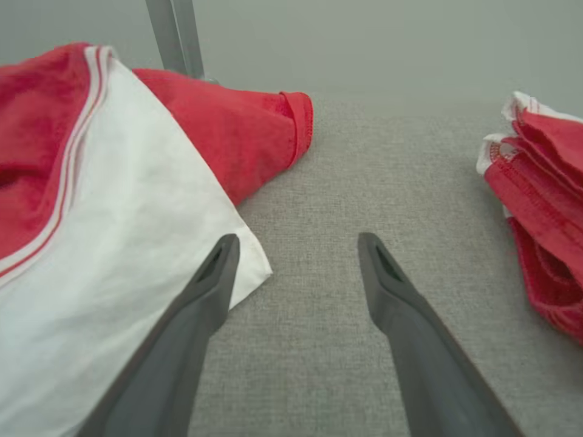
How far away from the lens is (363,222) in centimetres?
17.7

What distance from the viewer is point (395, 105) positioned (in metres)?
0.280

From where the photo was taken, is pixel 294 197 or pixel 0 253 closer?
pixel 0 253

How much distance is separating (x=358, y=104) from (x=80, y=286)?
10.08 inches

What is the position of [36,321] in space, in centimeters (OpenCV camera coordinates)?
(-8.3, 3.4, 9.4)

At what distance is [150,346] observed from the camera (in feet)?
0.215

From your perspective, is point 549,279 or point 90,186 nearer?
point 90,186

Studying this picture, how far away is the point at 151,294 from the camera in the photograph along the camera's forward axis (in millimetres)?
112

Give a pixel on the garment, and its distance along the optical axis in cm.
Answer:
(50, 212), 13.5 cm

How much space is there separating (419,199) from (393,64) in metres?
0.442

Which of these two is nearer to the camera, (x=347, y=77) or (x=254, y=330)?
(x=254, y=330)

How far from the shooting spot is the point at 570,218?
0.140 metres

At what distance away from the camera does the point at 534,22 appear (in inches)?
19.05

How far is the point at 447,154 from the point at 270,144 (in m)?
0.143

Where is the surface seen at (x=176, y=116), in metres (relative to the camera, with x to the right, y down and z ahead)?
(-0.056, -0.049, 0.144)

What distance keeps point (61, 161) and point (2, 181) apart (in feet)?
0.110

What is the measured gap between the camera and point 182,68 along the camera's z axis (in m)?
0.547

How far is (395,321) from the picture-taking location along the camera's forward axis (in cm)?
8.0
